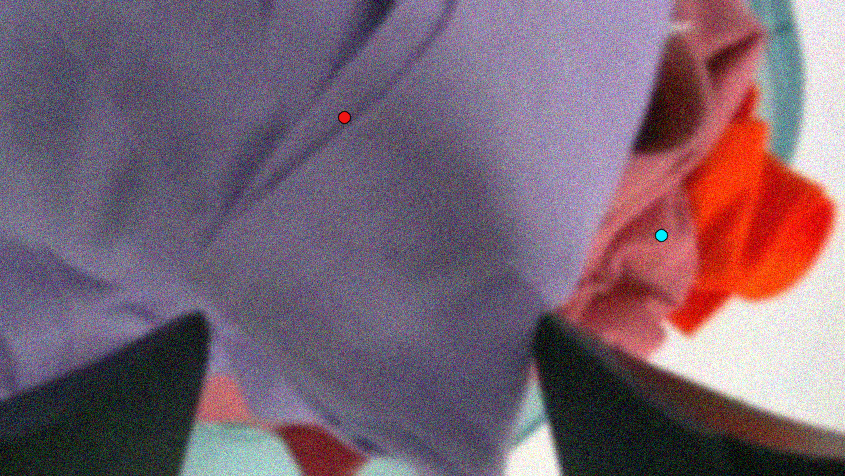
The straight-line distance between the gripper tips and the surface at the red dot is 0.05 metres.
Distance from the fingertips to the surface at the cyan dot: 0.14 metres.
